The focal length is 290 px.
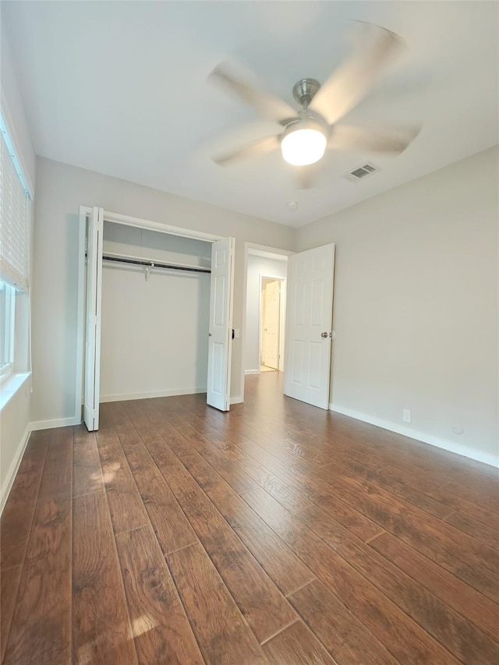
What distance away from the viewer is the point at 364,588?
4.24 feet

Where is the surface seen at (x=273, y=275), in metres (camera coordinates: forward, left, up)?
(6.79, -0.55, 1.31)

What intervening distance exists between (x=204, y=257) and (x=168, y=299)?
0.91 m

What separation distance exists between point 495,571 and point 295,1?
2906 mm

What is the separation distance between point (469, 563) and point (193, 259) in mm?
4348

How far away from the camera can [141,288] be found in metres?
4.22

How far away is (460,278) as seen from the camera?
8.95ft

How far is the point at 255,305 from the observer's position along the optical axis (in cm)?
658

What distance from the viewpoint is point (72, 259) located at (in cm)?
309

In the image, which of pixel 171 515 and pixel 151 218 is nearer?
pixel 171 515

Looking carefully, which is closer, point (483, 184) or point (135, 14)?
point (135, 14)

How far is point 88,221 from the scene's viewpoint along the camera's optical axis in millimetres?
3113

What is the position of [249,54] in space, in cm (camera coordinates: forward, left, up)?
(172, 0, 163)

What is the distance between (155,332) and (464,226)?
3.87m

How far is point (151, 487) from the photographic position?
2.02 m

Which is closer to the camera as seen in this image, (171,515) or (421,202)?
(171,515)

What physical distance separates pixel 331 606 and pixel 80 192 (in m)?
3.86

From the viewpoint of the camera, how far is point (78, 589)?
124 cm

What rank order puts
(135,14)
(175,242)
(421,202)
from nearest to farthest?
(135,14) < (421,202) < (175,242)

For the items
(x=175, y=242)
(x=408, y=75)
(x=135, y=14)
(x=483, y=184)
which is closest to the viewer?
(x=135, y=14)

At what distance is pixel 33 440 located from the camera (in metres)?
2.71

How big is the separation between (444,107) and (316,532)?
114 inches

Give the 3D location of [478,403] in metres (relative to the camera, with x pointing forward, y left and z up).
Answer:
(2.60, -2.02, -0.63)
